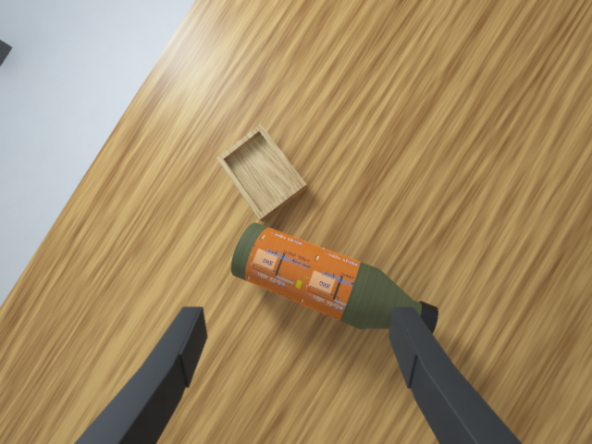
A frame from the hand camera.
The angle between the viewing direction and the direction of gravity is 13°.
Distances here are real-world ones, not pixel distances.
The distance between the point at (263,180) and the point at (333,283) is 5.6 in.
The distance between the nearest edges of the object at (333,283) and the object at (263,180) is 0.3 in.
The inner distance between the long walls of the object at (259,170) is 2.0 in.
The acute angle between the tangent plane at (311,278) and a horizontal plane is 1°.
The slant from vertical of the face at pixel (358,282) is 66°.
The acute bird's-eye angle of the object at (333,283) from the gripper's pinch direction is 21°.
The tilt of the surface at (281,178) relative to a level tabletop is 0°.
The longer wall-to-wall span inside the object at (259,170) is 3.0 in.
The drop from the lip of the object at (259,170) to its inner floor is 0.3 in.
